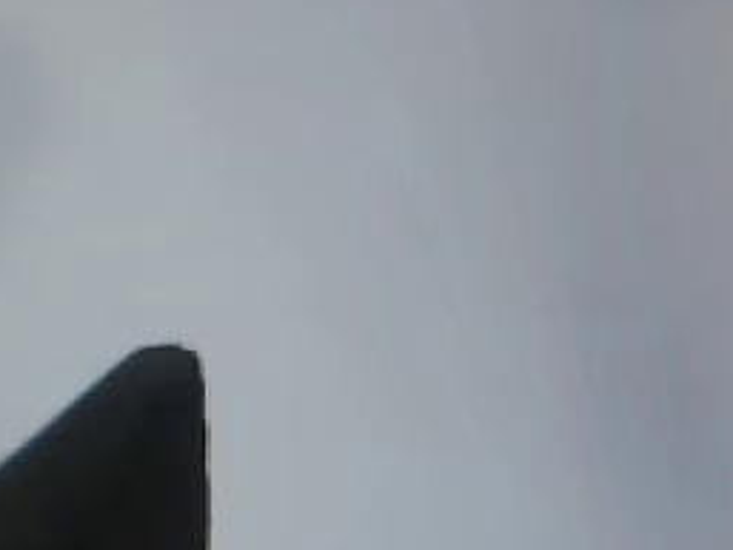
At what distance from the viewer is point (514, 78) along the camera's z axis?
35.5cm

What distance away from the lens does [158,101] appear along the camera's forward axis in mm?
357

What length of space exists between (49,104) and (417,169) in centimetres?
9.2

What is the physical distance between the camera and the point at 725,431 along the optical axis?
35.4 centimetres

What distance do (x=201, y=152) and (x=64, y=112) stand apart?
0.114 feet

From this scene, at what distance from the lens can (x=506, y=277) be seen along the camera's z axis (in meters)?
0.35

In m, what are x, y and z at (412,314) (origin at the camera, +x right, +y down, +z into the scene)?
(0.011, 0.010, 0.356)

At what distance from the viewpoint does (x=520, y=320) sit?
0.35 metres

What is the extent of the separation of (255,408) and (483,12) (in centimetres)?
11.4

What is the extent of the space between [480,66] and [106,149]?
9.5cm

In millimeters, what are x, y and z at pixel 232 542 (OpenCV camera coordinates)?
(-31, 63, 356)

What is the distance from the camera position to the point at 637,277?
35.4 cm

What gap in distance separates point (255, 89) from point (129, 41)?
33 mm

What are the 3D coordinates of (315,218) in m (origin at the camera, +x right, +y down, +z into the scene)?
(-0.013, -0.014, 0.356)

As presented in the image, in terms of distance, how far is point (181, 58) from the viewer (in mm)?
357

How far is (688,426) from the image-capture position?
13.94 inches

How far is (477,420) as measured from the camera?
0.35 metres

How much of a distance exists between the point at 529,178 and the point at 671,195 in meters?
0.04
